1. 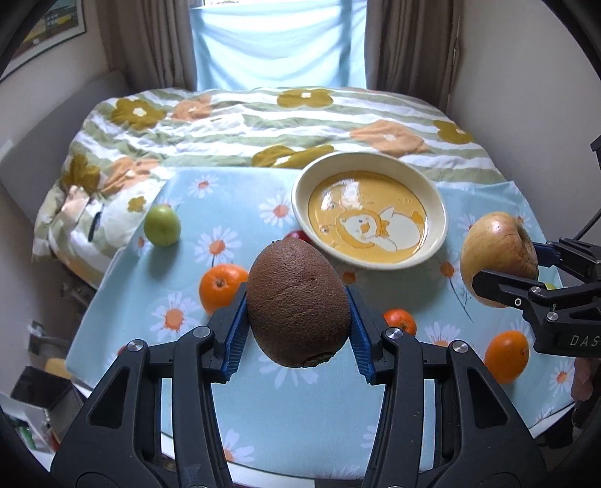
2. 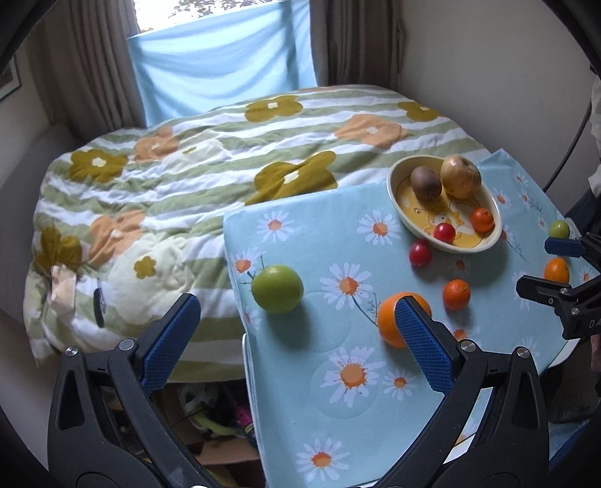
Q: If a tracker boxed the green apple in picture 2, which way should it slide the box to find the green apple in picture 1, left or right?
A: left
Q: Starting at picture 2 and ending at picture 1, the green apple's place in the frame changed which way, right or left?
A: left
